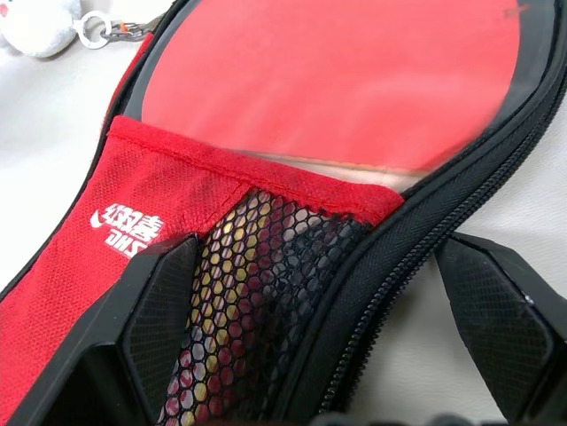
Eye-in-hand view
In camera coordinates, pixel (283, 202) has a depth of 9.9 cm.
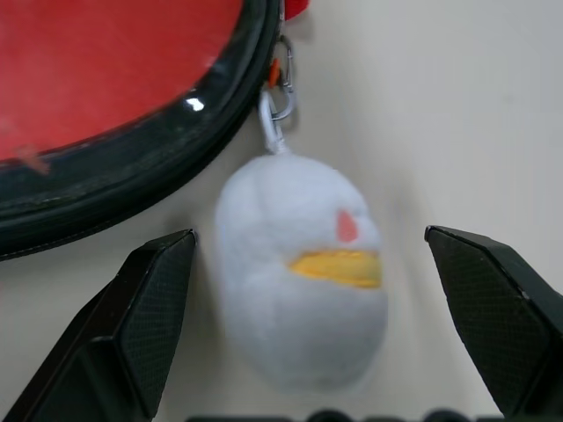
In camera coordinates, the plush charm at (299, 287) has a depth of 7.5 cm.
